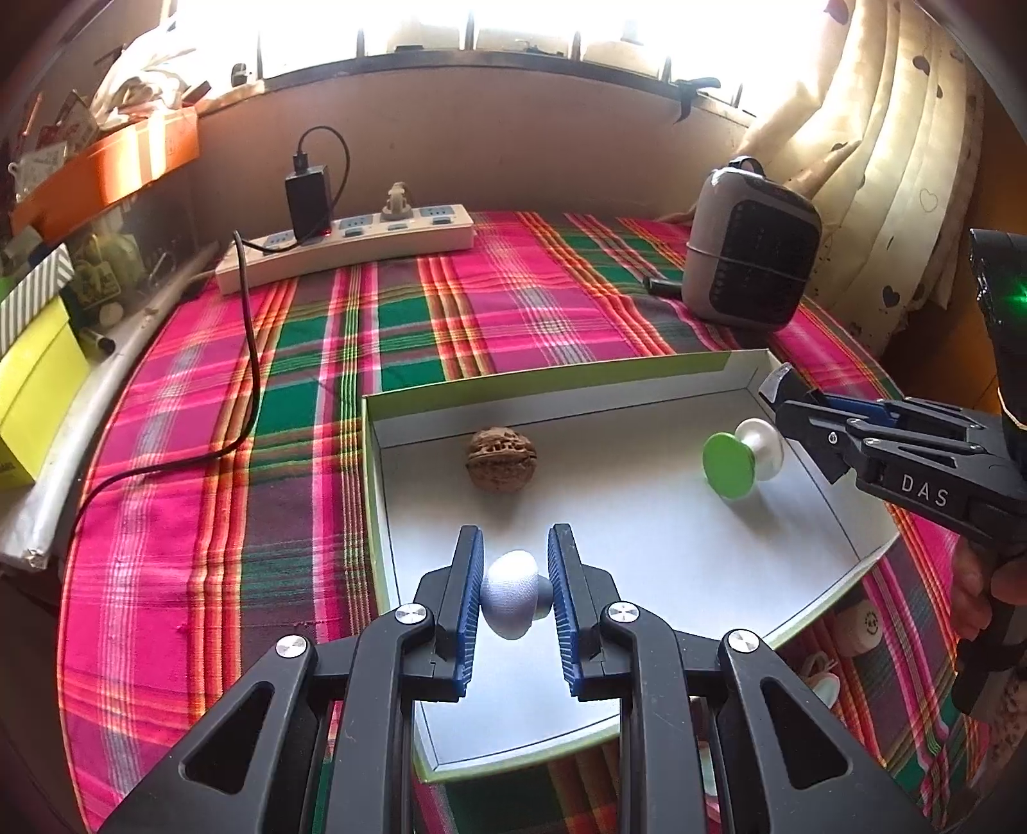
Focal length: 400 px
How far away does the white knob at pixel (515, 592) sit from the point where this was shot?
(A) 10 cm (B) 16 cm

A

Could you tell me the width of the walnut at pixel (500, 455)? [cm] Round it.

3 cm

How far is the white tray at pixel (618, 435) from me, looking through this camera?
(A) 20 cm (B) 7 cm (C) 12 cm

A

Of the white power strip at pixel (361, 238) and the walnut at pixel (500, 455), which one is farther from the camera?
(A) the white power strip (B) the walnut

A

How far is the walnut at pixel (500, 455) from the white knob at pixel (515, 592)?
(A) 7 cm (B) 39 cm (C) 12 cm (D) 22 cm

A

